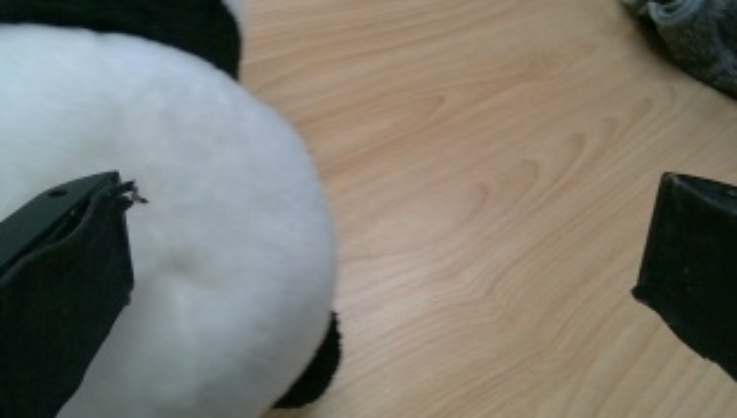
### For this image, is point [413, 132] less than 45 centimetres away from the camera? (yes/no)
Yes

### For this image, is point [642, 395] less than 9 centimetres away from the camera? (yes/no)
No

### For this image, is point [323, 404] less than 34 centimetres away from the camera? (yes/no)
Yes

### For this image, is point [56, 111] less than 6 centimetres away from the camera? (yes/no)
No

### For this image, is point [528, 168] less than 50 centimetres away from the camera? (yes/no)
Yes

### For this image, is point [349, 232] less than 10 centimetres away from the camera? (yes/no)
No

